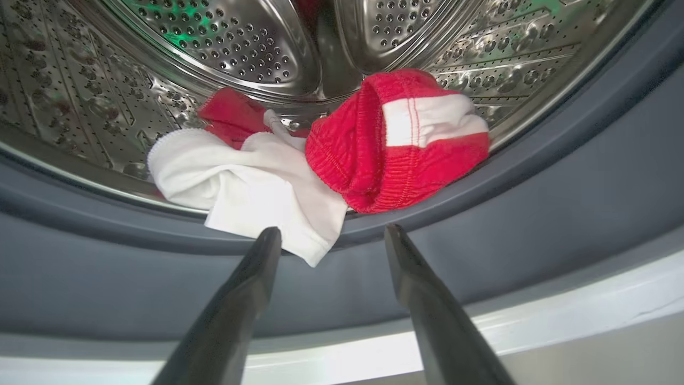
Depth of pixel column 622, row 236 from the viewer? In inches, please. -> 4.0 inches
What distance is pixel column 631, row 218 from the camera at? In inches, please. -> 4.0 inches
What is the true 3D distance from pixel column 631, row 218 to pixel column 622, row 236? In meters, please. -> 0.008 meters
